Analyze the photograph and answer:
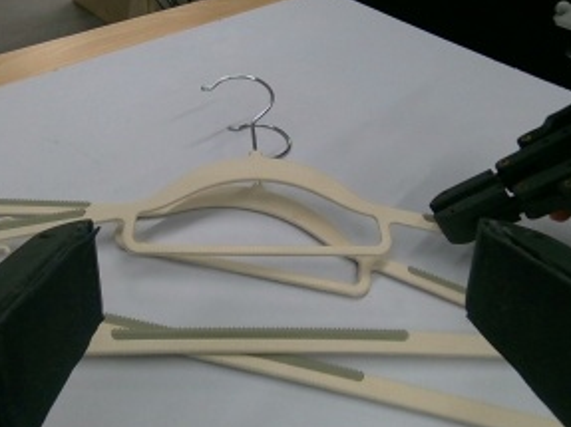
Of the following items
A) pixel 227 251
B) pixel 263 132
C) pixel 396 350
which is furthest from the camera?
pixel 263 132

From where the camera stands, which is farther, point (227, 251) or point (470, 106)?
point (470, 106)

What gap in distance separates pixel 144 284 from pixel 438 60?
0.408m

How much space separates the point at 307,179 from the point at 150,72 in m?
0.214

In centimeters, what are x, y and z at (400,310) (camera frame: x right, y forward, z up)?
(6.4, 25.2, -5.5)

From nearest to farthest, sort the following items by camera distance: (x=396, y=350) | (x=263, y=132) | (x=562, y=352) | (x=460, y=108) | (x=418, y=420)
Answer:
1. (x=562, y=352)
2. (x=418, y=420)
3. (x=396, y=350)
4. (x=263, y=132)
5. (x=460, y=108)

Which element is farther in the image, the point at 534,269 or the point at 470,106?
the point at 470,106

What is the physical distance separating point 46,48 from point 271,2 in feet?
0.990

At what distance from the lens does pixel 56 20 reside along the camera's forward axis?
169.1cm

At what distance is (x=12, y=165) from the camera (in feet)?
0.920

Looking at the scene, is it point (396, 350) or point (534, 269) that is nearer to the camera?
point (534, 269)

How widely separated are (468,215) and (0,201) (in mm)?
281

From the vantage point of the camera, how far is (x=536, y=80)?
0.485 meters

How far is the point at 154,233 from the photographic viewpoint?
0.855 feet

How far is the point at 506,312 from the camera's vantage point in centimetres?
9.1

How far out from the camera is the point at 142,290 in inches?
9.10

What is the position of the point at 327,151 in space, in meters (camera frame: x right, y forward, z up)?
(0.032, 0.345, 0.048)

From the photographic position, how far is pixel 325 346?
0.228m

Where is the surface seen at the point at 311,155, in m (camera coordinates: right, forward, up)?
(0.019, 0.338, 0.045)

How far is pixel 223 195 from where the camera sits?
0.288 meters

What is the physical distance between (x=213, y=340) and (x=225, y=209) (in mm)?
95

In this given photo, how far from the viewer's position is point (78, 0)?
1803mm

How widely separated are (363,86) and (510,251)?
0.364 metres
